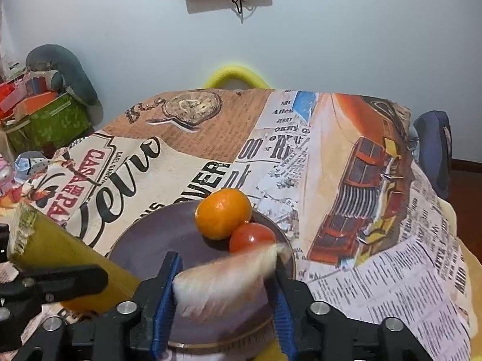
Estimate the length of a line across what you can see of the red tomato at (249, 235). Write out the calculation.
Physical span ≈ 4.2 cm
Endpoints: (229, 240), (271, 230)
Span in pixels = √((271 - 229)² + (240 - 230)²) = 43 px
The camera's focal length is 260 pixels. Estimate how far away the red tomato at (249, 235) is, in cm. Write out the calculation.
Depth = focal length · physical span / span in pixels = 260 · 4.2 / 43 = 25.4 cm
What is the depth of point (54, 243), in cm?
11.8
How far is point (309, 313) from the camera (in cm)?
7.4
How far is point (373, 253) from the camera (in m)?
0.237
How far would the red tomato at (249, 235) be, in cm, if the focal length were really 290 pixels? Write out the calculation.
Depth = focal length · physical span / span in pixels = 290 · 4.2 / 43 = 28.3 cm
